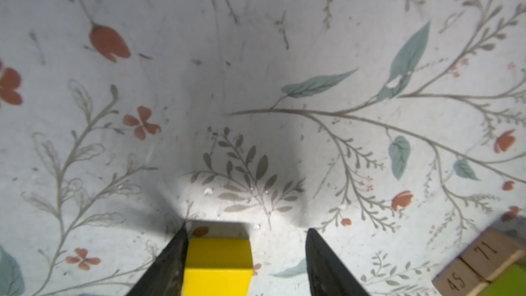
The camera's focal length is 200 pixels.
Q1. hmm, the yellow block at (218, 272)... left of my hand or right?
A1. My answer: left.

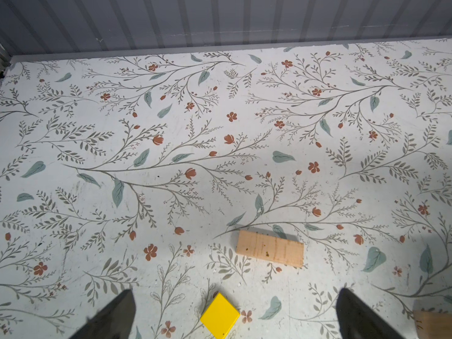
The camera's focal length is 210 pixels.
Q2. hmm, the yellow cube... left of my hand or right?
A2. My answer: left.

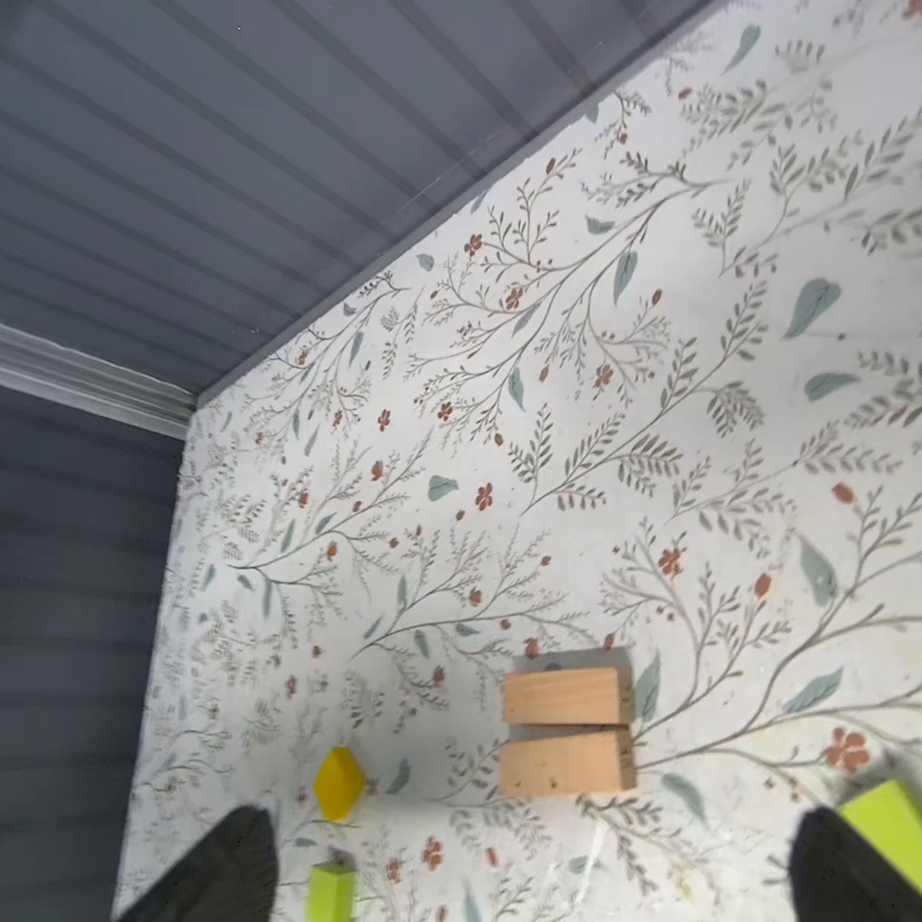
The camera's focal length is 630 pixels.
Q3. hmm, the green block at (331, 880)... left of my hand or right?
A3. My answer: left.

